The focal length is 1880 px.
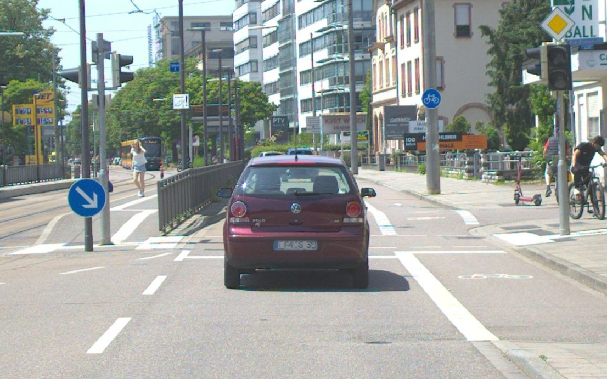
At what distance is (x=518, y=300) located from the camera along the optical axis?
18.7m

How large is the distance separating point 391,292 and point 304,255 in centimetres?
105

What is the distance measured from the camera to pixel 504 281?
21262 millimetres

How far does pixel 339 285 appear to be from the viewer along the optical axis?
795 inches

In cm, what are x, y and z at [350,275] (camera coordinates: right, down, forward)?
(55, 100, 2192)

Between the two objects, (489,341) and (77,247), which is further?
(77,247)

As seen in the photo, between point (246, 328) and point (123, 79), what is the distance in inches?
544

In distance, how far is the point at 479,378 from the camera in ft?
39.9

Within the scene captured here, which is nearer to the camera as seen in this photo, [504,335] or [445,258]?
[504,335]

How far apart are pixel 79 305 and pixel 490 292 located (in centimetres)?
437

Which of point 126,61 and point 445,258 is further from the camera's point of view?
point 126,61

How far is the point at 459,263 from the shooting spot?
24217 mm

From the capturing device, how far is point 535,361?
1286cm

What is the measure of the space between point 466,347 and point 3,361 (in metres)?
3.43

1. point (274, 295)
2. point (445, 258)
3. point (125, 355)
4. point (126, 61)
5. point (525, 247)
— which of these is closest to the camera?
point (125, 355)

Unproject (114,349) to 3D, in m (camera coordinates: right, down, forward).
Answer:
(-1.40, 1.17, 13.86)

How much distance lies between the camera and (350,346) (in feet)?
46.1

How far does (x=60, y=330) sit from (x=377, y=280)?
5.52m

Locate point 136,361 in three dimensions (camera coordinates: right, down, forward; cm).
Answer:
(-116, 119, 1306)

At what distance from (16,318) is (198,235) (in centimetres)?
1408

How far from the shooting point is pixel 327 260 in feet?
65.2

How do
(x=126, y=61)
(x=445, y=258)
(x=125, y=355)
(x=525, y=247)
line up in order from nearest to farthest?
(x=125, y=355), (x=445, y=258), (x=525, y=247), (x=126, y=61)

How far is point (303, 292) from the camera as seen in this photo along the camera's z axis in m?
19.3
